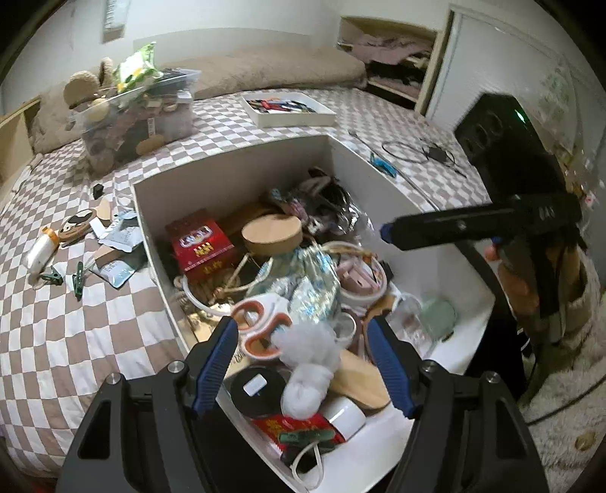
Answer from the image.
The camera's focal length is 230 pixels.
[request] Which one is less deep in the scene, the white plastic wad near (311, 353) or the round wooden case near (271, 233)?
[reply] white plastic wad
[request] Tell me the distance from the viewpoint to the red carton near (201, 243). (in inches) Number only.
[reply] 8.8
[request] Does the white box near (235, 167) appear closer to the camera than the black round lid near (258, 391) in this picture?
[reply] no
